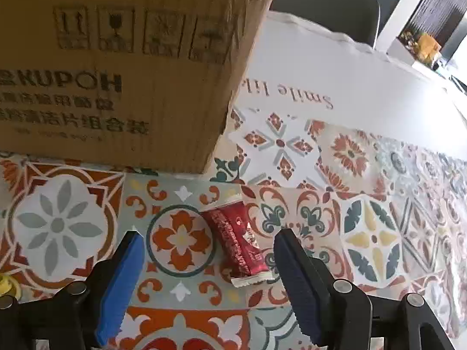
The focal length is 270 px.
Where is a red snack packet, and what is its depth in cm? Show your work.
Pixel: (229, 220)
Endpoints: (221, 205), (252, 283)
Size in the image = √((252 - 221)² + (283 - 205)²) = 84 px
Real size ≈ 5.7 cm
Depth = focal length × real size / size in the image = 270 × 5.7 / 84 = 18.3 cm
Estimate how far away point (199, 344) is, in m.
0.143
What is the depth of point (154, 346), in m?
0.137
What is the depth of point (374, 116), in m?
0.320
